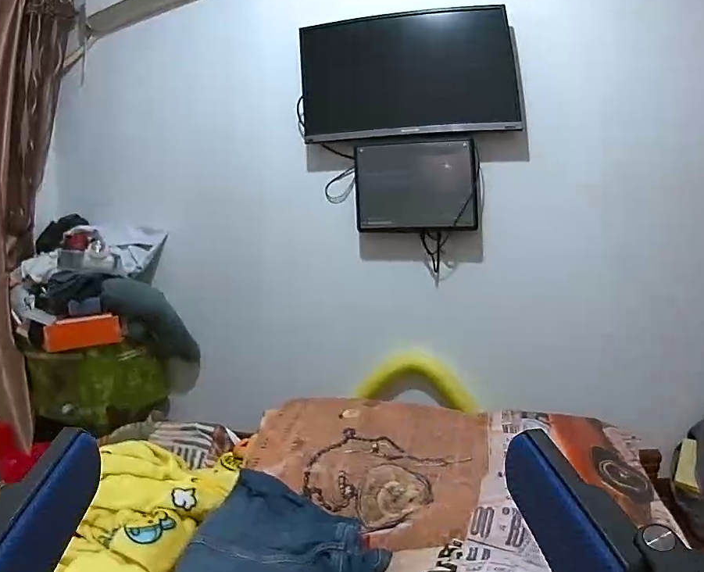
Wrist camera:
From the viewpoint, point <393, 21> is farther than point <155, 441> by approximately 0.32 metres.
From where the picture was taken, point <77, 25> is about 1.91 metres away.
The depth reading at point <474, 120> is 1.44 metres.
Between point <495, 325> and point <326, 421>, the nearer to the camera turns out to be point <326, 421>.
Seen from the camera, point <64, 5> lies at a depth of 1.80 metres.
